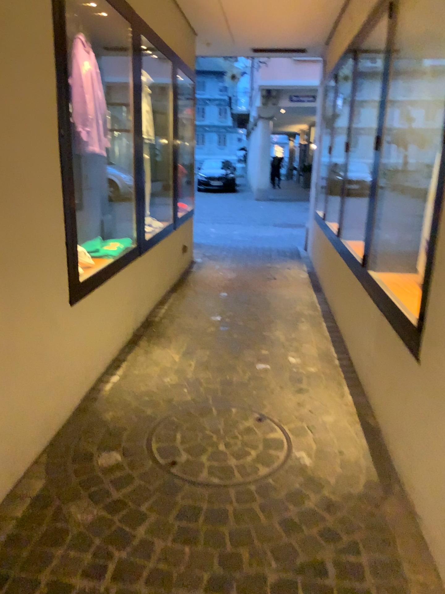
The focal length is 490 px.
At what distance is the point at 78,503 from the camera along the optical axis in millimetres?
1818

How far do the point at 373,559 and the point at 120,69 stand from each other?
10.3 feet

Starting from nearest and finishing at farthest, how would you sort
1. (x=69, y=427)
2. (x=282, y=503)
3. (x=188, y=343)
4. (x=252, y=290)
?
(x=282, y=503), (x=69, y=427), (x=188, y=343), (x=252, y=290)

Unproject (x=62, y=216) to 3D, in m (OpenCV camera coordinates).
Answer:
(-0.73, -0.34, 2.25)

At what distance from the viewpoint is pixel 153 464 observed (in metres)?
2.06

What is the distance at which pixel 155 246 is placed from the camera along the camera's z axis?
13.5ft

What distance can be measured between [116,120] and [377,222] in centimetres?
189

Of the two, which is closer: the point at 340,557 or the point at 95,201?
the point at 340,557

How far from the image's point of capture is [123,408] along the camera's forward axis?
251 centimetres

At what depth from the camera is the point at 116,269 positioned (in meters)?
3.16

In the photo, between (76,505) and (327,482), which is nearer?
(76,505)

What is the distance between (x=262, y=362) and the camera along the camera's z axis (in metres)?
3.12

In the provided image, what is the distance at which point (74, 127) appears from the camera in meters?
2.96

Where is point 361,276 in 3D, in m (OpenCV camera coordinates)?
(0.73, -0.07, 2.56)

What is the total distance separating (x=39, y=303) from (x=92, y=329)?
28.6 inches

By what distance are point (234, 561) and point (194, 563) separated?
4.9 inches

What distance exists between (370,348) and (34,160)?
1767 mm

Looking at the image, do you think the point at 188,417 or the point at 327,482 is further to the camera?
the point at 188,417

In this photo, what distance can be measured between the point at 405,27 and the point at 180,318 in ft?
8.10

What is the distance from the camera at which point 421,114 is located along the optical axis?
2641mm

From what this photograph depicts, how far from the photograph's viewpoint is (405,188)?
279 centimetres

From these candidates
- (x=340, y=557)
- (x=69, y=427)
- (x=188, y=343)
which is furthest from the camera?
(x=188, y=343)

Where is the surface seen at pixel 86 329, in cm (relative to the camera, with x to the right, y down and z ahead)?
(-73, 21, 264)
